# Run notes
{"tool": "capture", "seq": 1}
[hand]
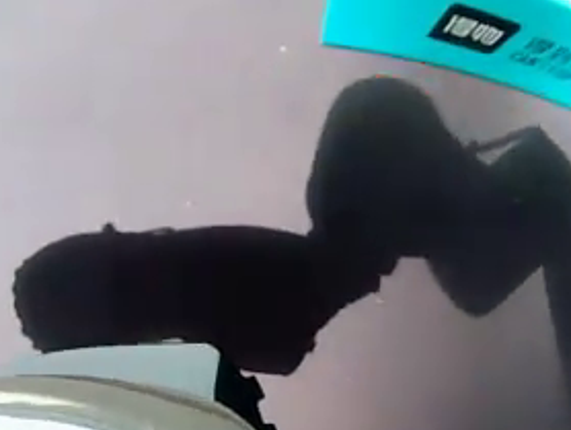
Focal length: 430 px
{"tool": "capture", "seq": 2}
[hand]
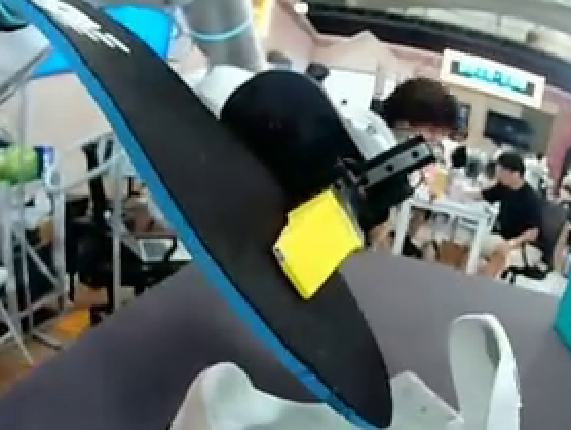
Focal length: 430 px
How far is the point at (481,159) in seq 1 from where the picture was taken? 34.9 cm
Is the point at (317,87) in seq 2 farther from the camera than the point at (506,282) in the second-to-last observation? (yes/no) No
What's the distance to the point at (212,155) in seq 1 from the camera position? 33.7 cm
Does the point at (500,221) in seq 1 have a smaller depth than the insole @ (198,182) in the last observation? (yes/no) No
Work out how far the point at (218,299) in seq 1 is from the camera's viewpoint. 32.1 cm
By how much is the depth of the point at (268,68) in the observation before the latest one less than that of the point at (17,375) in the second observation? 112.2 cm
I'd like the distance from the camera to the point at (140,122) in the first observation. 33.8 cm
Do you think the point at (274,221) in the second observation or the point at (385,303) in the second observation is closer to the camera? The point at (274,221) in the second observation
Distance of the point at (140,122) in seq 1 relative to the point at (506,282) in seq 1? 33.2 cm
